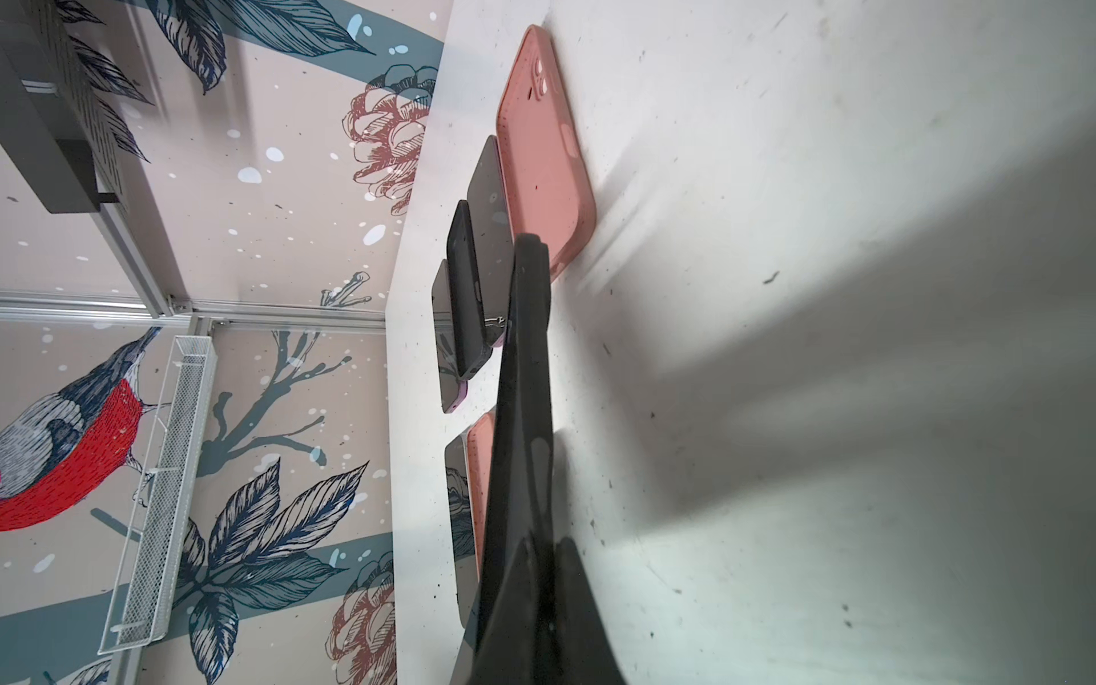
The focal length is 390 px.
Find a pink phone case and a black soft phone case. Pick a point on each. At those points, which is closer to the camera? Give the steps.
Pink phone case: pixel (546, 181), depth: about 23.8 cm
Black soft phone case: pixel (474, 350), depth: about 33.1 cm
Comparison: 23.8 < 33.1
Closer: pink phone case
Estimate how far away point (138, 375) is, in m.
0.73
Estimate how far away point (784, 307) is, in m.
0.11
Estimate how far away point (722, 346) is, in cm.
13.0
